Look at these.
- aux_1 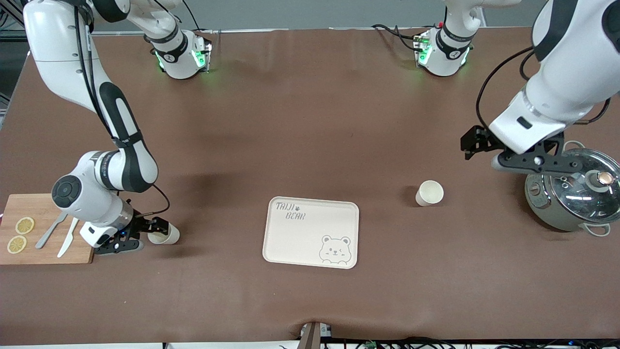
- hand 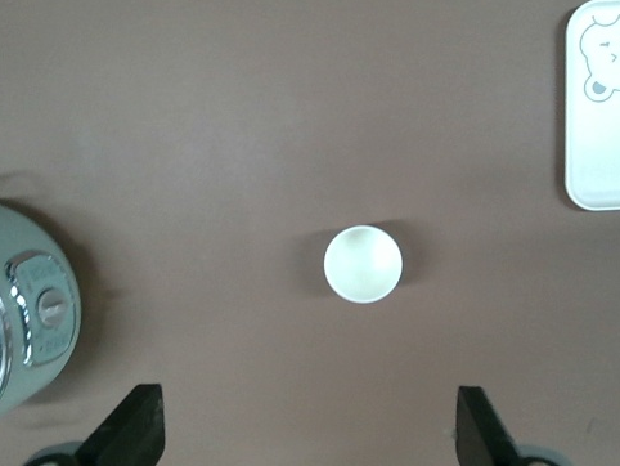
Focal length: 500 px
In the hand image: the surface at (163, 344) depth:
63 centimetres.
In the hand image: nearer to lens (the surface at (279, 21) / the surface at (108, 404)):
The surface at (279, 21).
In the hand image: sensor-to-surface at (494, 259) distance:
56 centimetres.
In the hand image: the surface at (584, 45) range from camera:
51 centimetres.
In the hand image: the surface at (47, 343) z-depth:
54 centimetres.
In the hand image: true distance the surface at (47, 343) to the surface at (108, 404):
15 centimetres.
